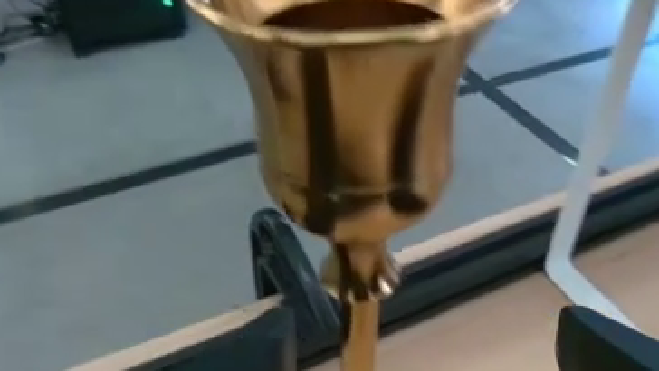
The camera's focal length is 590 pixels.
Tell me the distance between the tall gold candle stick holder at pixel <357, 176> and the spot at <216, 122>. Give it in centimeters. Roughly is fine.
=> Approx. 197 centimeters.
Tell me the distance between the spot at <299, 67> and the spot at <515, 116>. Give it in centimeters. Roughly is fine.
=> Approx. 209 centimeters.
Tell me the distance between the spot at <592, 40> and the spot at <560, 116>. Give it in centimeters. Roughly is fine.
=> Approx. 72 centimeters.
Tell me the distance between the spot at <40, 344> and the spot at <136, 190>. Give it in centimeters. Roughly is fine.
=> Approx. 55 centimeters.
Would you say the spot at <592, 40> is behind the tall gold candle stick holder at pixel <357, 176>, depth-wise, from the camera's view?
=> Yes.
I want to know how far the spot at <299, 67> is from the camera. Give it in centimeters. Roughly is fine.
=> Approx. 6 centimeters.
